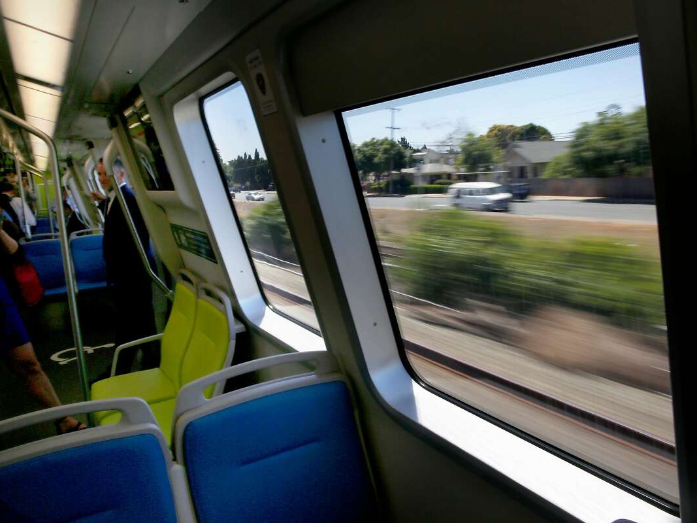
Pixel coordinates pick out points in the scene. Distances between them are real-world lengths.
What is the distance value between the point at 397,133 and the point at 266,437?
1173mm

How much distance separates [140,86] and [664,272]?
11.5 ft

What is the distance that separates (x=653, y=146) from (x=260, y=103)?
1559 millimetres

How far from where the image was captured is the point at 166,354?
3.72 meters

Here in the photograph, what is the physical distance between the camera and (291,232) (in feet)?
7.76

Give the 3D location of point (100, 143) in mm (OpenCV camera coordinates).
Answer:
(-2941, -1402, 6514)

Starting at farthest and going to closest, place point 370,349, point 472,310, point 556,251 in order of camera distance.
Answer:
point 370,349 → point 472,310 → point 556,251

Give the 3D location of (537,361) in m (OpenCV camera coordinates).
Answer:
(0.57, 0.30, 1.65)

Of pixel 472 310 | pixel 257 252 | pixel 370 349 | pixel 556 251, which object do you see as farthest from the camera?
pixel 257 252

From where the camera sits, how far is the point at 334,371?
2267 millimetres

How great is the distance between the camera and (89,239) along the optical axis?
287 inches

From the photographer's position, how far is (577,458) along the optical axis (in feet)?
5.15

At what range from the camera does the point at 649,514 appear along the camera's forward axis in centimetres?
134

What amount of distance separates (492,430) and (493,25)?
127cm

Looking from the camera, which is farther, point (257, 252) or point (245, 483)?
point (257, 252)

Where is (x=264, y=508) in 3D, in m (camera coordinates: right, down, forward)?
(-0.30, 0.87, 1.92)

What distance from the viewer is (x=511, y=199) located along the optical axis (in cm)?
154

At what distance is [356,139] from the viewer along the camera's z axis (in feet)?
6.87

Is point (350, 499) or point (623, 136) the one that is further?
point (350, 499)

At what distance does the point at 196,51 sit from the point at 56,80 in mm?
1434

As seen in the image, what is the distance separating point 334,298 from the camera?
88.3 inches

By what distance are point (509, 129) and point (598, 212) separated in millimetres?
343
